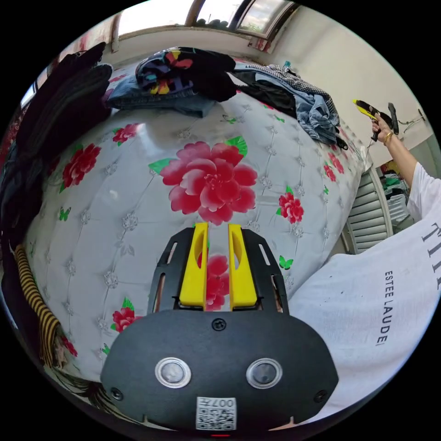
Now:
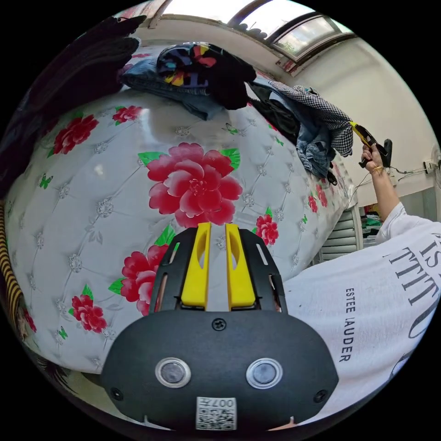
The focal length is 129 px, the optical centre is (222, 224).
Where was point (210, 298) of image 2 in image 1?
hidden
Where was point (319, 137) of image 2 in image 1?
[317, 102]
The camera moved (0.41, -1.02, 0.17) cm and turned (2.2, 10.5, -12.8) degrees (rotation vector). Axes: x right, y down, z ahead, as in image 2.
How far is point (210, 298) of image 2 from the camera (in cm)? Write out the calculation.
In image 1: hidden, so can't triangulate
Estimated depth ≈ 22.3 cm
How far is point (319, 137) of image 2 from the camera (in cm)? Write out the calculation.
In image 1: (317, 102)
Lens distortion: too large to triangulate
Estimated depth ≈ 42.4 cm
